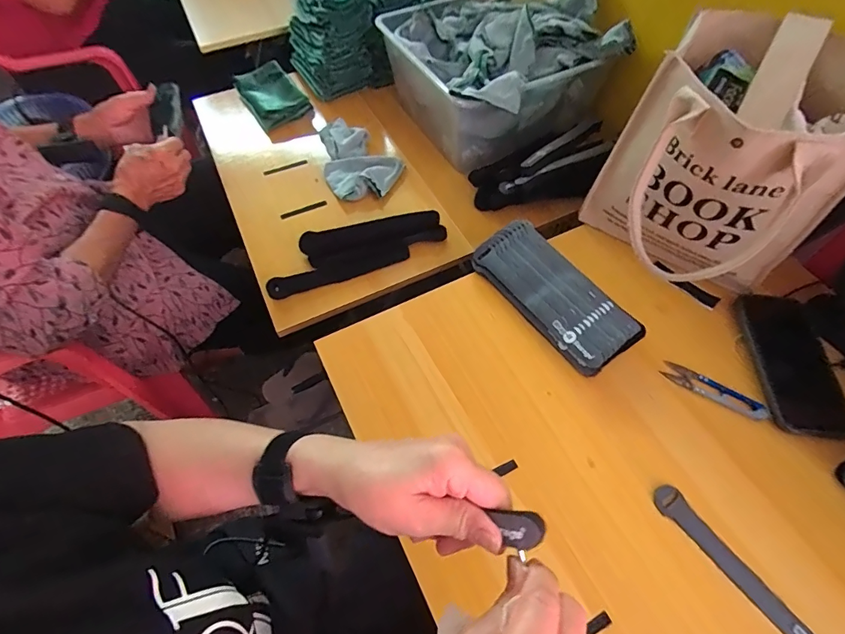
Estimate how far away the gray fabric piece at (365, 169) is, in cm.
72.4
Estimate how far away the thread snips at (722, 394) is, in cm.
45.9
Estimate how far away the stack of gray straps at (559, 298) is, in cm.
51.3
